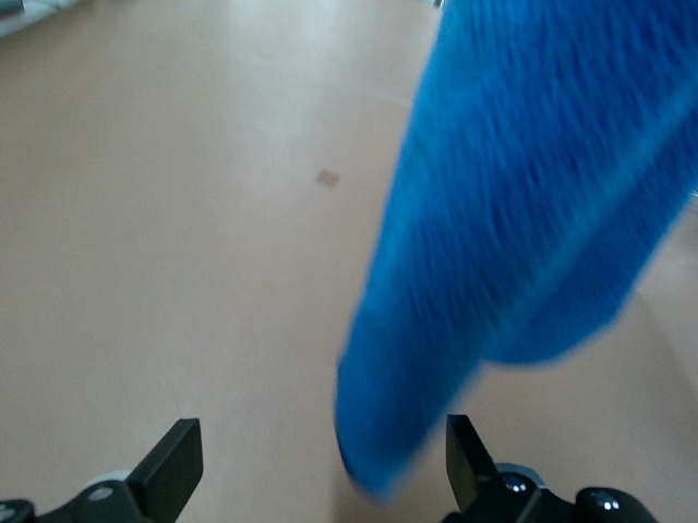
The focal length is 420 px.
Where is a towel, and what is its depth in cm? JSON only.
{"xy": [524, 218], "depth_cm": 11.1}
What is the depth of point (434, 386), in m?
0.142
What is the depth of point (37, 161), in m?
0.414
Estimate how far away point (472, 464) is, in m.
0.116
